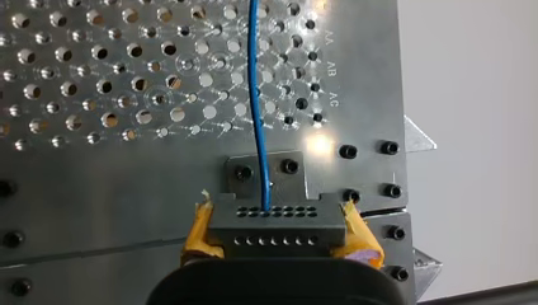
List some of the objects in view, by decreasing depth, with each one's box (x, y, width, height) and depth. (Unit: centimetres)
black bolt: [391, 267, 19, 15], 27.2 cm
black bolt: [387, 225, 19, 15], 26.9 cm
black bolt: [383, 184, 19, 14], 26.5 cm
black bolt: [381, 141, 19, 14], 26.3 cm
black bolt: [343, 189, 17, 14], 25.9 cm
black bolt: [296, 98, 12, 13], 25.7 cm
black bolt: [339, 145, 19, 14], 25.4 cm
black bolt: [280, 159, 19, 15], 24.8 cm
black bolt: [235, 165, 19, 17], 24.2 cm
black bolt: [10, 278, 22, 19], 22.8 cm
black bolt: [3, 231, 22, 18], 22.6 cm
black bolt: [0, 180, 18, 18], 22.4 cm

